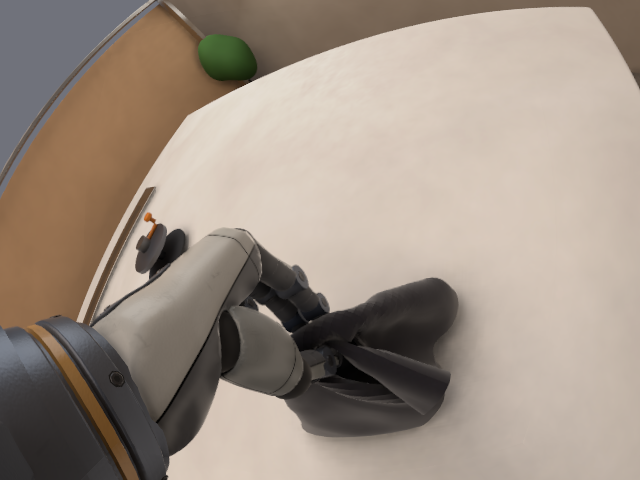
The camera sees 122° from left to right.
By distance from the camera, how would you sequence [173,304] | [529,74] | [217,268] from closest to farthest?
[173,304]
[217,268]
[529,74]

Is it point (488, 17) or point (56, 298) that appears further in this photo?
point (56, 298)

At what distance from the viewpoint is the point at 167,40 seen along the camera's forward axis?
4.466 ft

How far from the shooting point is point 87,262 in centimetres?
122.6

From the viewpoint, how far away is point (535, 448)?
0.517 ft

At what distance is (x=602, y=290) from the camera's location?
0.181 metres

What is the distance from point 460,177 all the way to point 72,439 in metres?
0.379

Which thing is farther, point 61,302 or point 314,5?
point 314,5

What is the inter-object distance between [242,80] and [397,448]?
2039 millimetres

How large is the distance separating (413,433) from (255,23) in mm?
2233

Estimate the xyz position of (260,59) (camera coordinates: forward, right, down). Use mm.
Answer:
(1961, -451, -1368)

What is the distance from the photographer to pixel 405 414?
198mm

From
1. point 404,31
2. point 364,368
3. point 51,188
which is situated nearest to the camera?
point 364,368

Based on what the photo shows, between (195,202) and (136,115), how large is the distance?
1.104m

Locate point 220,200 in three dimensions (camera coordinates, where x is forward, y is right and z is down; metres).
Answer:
(0.629, -0.218, -0.087)

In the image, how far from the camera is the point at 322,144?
0.513 meters

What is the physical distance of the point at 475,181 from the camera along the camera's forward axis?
31.1 centimetres

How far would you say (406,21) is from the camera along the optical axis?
130.0 centimetres

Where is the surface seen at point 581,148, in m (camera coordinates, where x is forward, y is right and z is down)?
(0.242, 0.303, -0.106)

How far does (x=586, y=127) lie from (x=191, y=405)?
1.447 feet

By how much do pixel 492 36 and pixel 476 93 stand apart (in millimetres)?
192

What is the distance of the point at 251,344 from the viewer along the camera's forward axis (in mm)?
93

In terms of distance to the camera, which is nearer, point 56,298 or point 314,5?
point 56,298
